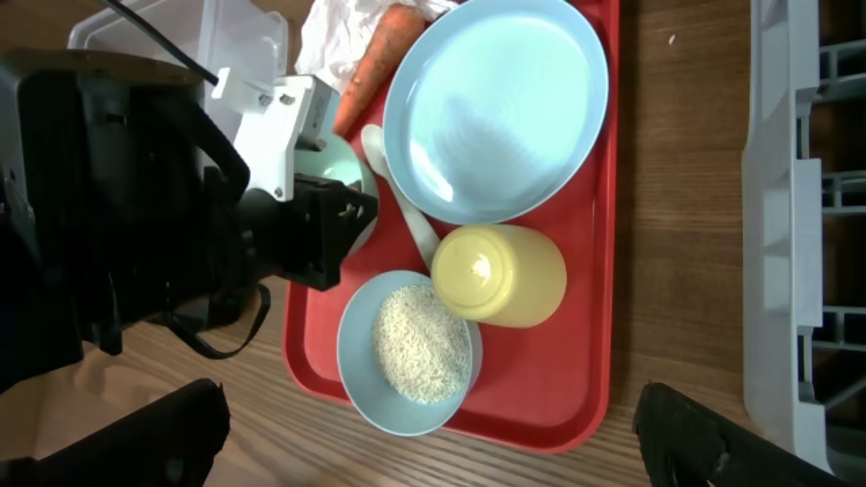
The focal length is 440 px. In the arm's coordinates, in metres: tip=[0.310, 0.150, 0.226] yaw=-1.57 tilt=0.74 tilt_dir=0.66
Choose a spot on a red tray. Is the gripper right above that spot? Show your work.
Red tray: at (596, 340)
Spot straight below the gripper: (596, 337)
Gap right in the image ≈ -0.001 m
Gap up in the image ≈ -0.002 m
Image right, in the arm's axes = (cos(yaw), sin(yaw)) = (cos(-1.57), sin(-1.57)) = (0.001, -1.000)
Image up, in the arm's axes = (-sin(yaw), cos(yaw)) = (1.000, 0.001)
Move = gap right × image right + gap up × image up = -0.001 × (0.001, -1.000) + (-0.002) × (1.000, 0.001) = (-0.002, 0.001) m
Target = tip + move = (0.310, 0.150) + (-0.002, 0.001) = (0.308, 0.151) m
Distance to move = √((-0.002)² + 0.001²) = 0.002 m
Lined up (within 0.02 m)? 0.002 < 0.02, so yes
